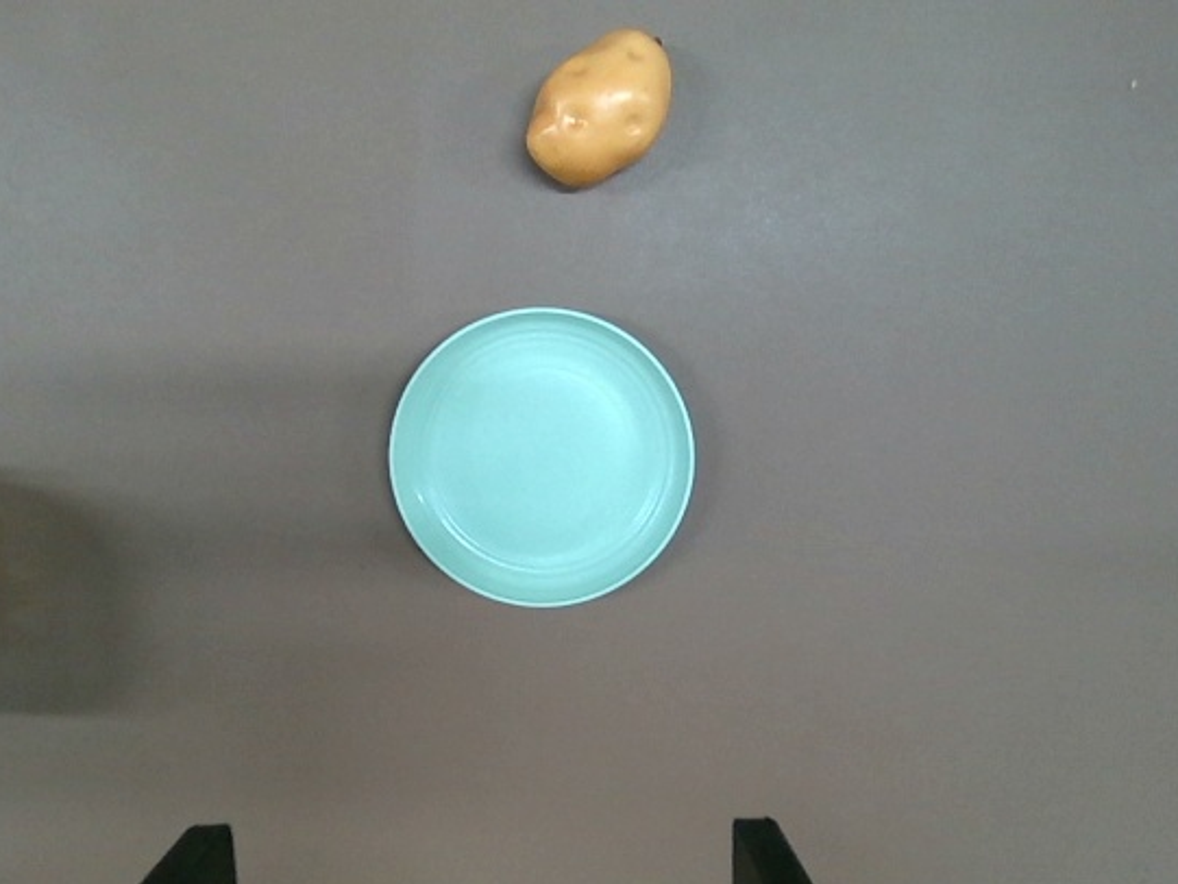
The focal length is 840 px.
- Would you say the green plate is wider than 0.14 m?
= Yes
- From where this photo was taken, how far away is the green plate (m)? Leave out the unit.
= 0.558
